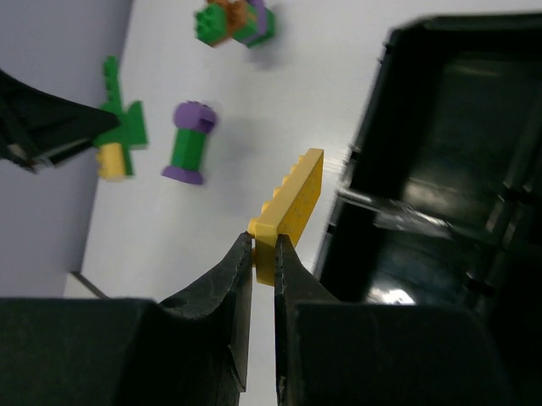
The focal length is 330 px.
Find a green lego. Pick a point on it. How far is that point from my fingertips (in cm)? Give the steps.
Where the fingertips would meet: pixel (265, 242), depth ≈ 14.9 cm
Green lego: pixel (212, 21), depth ≈ 37.4 cm
Forward = object depth − fingertip depth = 37.4 − 14.9 = 22.5 cm
Right of the fingertips ≈ -6.9 cm
Down from the fingertips ≈ -22.3 cm
Distance = √(forward² + right² + down²) = √(22.5² + (-6.9)² + (-22.3)²) = 32.4 cm
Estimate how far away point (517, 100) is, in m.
0.27
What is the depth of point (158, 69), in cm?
59.5
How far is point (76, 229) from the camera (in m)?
0.73
